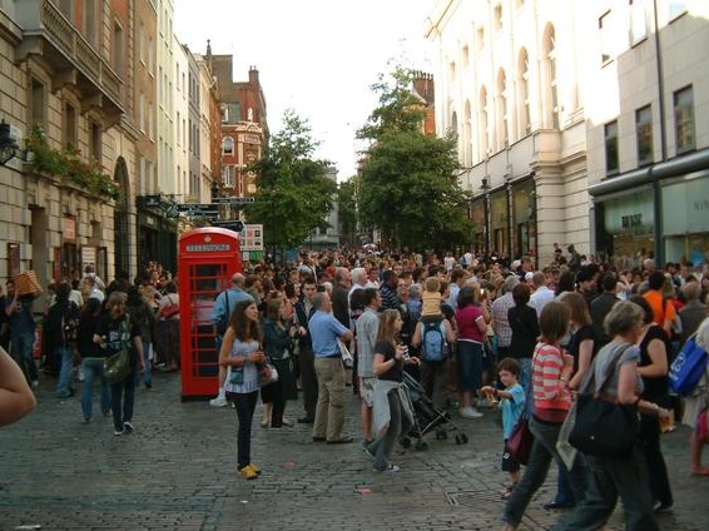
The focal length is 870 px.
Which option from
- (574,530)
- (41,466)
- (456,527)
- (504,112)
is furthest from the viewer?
(504,112)

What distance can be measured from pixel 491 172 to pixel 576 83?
35.1 ft

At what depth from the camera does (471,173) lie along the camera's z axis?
46.4 m

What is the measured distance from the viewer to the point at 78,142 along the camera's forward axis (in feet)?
85.3

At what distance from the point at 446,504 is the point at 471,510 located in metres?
0.28

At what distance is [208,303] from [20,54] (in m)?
9.97

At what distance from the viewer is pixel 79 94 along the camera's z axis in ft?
84.9

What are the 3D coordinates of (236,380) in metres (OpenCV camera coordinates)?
(-1.18, 1.14, 8.69)

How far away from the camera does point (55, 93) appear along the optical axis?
23.5 meters

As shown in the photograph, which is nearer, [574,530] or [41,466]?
[574,530]

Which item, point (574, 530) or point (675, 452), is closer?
point (574, 530)

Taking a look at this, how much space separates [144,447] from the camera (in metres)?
10.1

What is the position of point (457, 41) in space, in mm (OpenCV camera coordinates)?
(5619, -12158, 47444)

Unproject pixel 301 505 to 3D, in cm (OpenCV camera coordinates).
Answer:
(-46, 206, 749)

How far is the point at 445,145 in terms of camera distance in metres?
37.0

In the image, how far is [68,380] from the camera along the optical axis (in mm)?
14386

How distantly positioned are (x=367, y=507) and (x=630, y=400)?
2.85m

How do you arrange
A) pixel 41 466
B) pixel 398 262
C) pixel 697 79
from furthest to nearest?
pixel 398 262 > pixel 697 79 > pixel 41 466

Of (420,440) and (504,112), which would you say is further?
(504,112)

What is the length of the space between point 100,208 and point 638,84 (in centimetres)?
1718

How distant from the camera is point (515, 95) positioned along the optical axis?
38.1 meters

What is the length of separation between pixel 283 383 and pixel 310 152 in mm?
34832

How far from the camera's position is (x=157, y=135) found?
135 feet
